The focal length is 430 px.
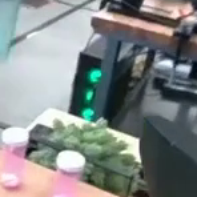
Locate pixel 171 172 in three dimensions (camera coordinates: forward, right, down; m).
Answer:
(0.094, 0.014, 0.015)

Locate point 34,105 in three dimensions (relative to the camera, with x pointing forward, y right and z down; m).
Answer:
(2.666, -0.407, 0.044)

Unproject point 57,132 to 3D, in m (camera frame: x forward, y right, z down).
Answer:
(0.623, -0.060, 0.048)

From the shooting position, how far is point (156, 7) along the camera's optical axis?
190.4 centimetres

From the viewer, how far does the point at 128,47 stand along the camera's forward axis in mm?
1977

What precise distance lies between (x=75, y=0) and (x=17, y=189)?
4.843m

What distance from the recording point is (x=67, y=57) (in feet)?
11.401

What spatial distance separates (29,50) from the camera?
11.400ft

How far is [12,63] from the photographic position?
10.469 feet

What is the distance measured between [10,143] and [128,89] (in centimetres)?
207.5

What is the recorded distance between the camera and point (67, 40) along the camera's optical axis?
12.573 ft

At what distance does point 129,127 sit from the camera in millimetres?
2396

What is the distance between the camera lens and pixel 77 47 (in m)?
3.730

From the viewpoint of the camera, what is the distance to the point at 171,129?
0.327 ft
